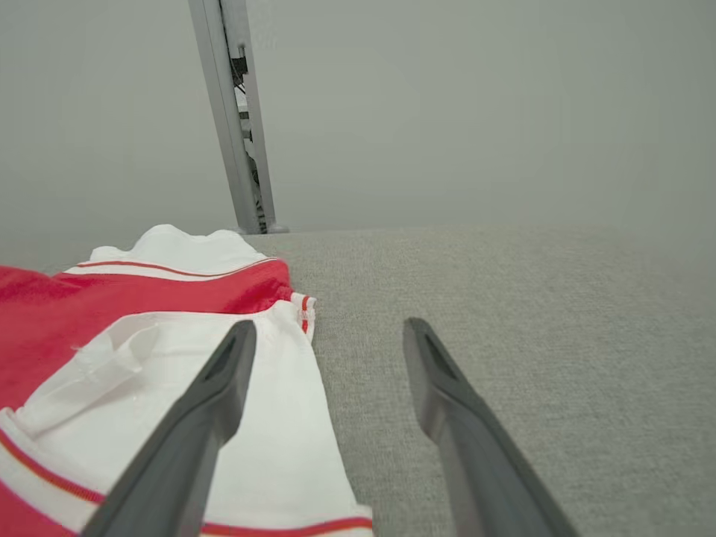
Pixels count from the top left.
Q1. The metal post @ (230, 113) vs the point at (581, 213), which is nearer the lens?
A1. the metal post @ (230, 113)

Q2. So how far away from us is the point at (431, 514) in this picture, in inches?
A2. ~5.2 in

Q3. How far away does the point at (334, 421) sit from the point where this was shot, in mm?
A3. ~162 mm

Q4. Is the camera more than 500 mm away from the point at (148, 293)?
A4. no

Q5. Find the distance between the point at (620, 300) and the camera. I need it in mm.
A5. ~256 mm

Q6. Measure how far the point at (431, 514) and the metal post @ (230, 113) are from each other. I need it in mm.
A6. ~564 mm

